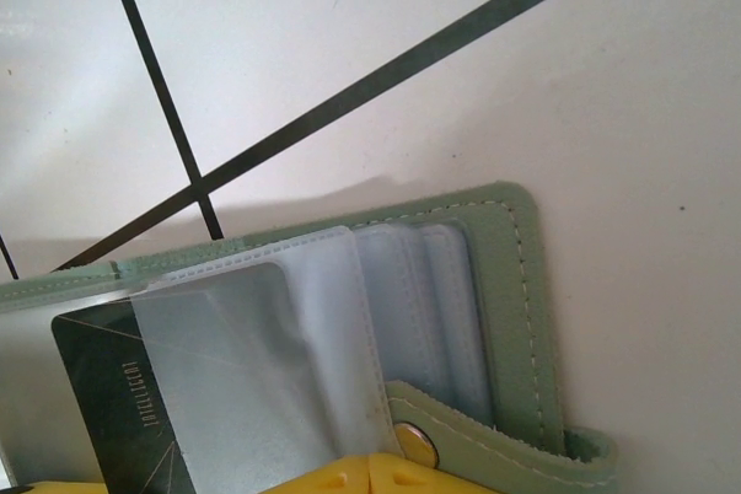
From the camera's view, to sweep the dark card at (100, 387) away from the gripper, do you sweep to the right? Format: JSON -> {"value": "no"}
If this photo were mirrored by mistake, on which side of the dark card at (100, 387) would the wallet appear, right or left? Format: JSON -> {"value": "left"}
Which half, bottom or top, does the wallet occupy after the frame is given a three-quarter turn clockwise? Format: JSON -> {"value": "top"}
